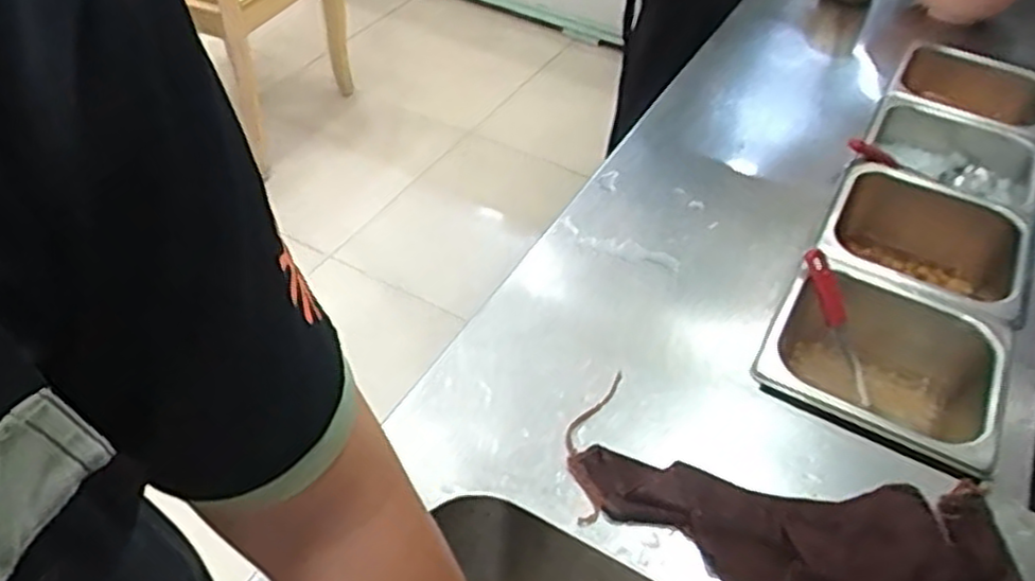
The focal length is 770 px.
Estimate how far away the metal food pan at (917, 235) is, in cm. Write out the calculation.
Edges: (842, 202), (1018, 270)
Actual size ≈ 17.3 cm
Size in the image = √((1018 − 842)² + (270 − 202)²) = 189 px
Distance = focal length × actual size ÷ size in the image = 770 × 17.3 ÷ 189 = 70.5 cm
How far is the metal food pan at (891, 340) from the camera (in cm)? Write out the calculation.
Edges: (765, 332), (998, 434)
Actual size ≈ 20.2 cm
Size in the image = √((998 − 765)² + (434 − 332)²) = 254 px
Distance = focal length × actual size ÷ size in the image = 770 × 20.2 ÷ 254 = 61.2 cm
